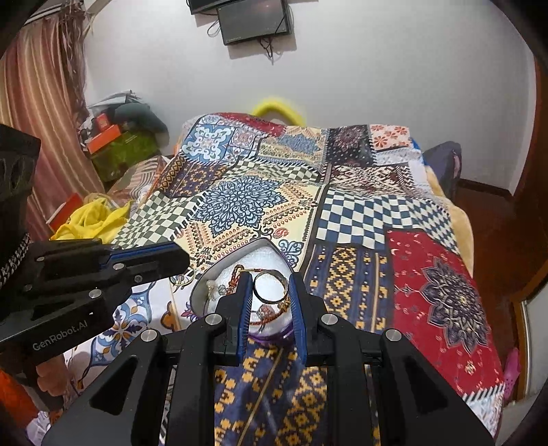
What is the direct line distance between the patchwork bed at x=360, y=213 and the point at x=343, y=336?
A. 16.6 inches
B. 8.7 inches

B

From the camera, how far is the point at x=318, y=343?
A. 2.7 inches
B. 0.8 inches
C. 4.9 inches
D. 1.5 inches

A

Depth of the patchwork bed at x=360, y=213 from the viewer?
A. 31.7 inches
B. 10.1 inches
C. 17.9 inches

B

